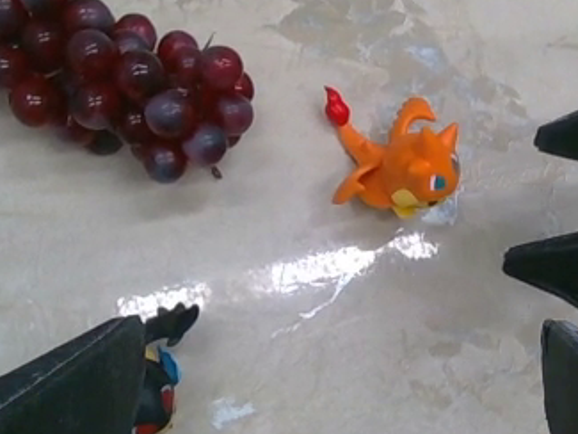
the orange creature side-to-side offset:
1 inch right
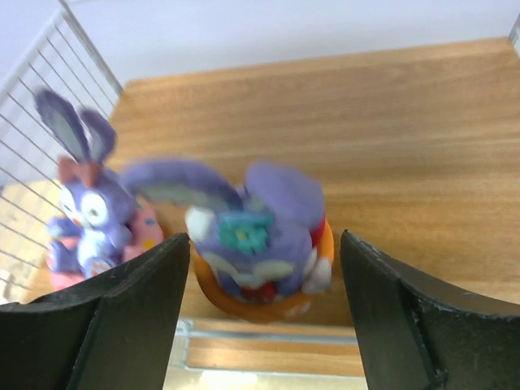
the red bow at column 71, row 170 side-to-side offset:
3 inches left
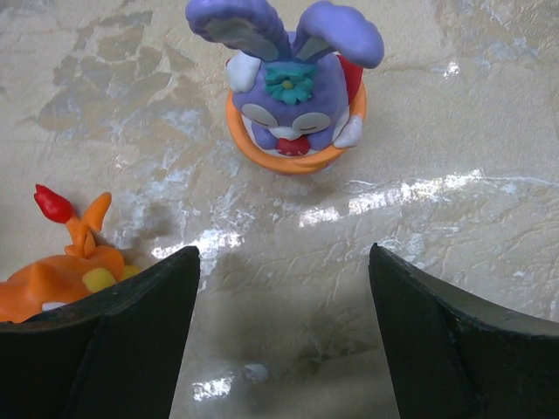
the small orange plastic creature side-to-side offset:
3 inches left
